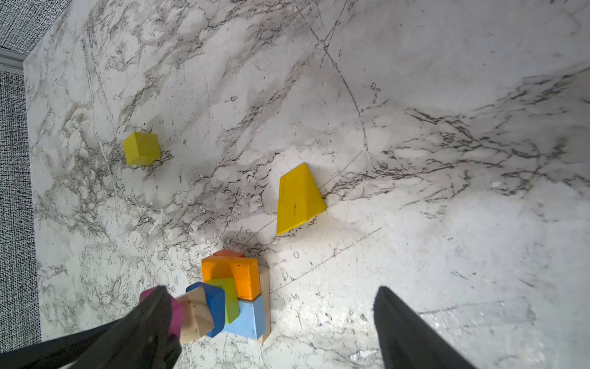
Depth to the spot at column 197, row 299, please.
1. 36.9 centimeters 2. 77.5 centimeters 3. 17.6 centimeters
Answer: 3
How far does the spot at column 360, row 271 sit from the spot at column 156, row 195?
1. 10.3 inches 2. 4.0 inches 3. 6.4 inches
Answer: 1
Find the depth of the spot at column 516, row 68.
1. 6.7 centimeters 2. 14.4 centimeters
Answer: 2
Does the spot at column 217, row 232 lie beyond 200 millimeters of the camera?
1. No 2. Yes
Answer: 2
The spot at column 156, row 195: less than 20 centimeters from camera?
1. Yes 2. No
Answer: 2
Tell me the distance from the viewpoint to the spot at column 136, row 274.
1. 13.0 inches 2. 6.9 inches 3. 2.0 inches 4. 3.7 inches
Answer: 1
